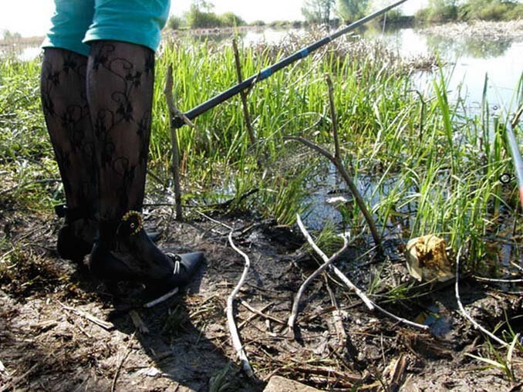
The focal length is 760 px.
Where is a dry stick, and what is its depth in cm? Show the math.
Location: (339, 165)
Opposite edges: (327, 74), (376, 245)
Apparent size = sqrt((376 - 327)**2 + (245 - 74)**2) = 178 px
Physical size ~ 30.5 cm
Distance = focal length * physical size / apparent size = 760 * 30.5 / 178 = 130.2 cm
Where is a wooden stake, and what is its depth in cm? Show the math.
Location: (174, 143)
Opposite edges: (170, 64), (179, 220)
Apparent size = sqrt((179 - 170)**2 + (220 - 64)**2) = 156 px
Physical size ~ 29.5 cm
Distance = focal length * physical size / apparent size = 760 * 29.5 / 156 = 143.7 cm
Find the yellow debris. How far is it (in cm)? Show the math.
Location: (428, 258)
Opposite edges: (411, 239), (447, 279)
Apparent size = sqrt((447 - 411)**2 + (279 - 239)**2) = 54 px
Physical size ~ 9.0 cm
Distance = focal length * physical size / apparent size = 760 * 9.0 / 54 = 126.7 cm
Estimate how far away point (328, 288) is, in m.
1.212
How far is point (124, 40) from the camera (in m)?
1.065
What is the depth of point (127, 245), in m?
1.131
